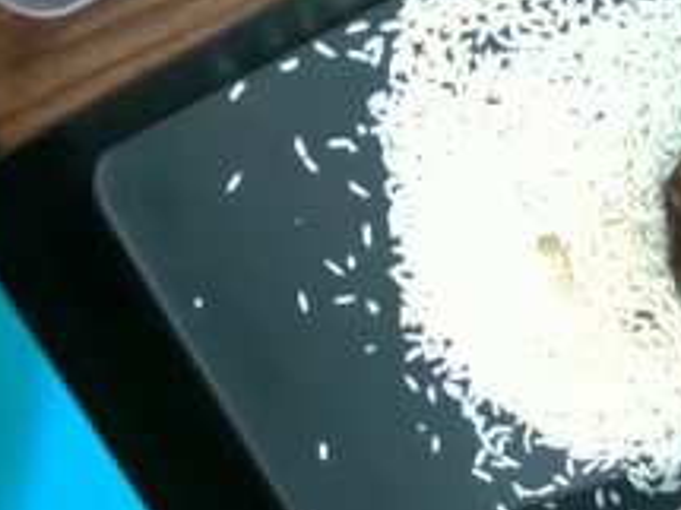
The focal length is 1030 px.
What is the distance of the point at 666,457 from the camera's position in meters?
0.28

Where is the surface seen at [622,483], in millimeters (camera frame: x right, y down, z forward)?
(83, 67, 289)

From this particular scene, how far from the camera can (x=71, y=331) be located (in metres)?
0.31

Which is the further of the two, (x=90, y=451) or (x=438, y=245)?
(x=90, y=451)

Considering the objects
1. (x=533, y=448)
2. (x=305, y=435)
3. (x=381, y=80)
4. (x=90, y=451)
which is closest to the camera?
(x=381, y=80)

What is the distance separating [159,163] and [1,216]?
4.4cm

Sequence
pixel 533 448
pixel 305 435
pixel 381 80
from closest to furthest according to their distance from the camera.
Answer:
pixel 381 80 < pixel 533 448 < pixel 305 435

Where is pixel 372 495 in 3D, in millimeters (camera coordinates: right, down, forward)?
(11, 76, 323)

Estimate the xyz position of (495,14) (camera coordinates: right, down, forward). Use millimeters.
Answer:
(39, -59, 257)

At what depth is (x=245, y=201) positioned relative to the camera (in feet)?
0.99

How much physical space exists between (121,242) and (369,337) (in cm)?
7.9

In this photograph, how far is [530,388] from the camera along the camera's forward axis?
28.8 cm

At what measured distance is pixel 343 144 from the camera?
0.932ft

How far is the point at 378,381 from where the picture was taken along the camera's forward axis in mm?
307

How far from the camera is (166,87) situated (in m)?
0.29

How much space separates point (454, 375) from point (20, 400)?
0.15 meters

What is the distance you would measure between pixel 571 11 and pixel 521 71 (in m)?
0.02

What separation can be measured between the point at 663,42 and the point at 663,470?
12.1cm

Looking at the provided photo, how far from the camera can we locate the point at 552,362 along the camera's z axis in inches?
11.09

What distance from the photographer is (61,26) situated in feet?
1.01

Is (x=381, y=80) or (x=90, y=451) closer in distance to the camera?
(x=381, y=80)

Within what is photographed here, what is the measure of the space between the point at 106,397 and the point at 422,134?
0.395 feet

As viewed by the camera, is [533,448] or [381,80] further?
[533,448]
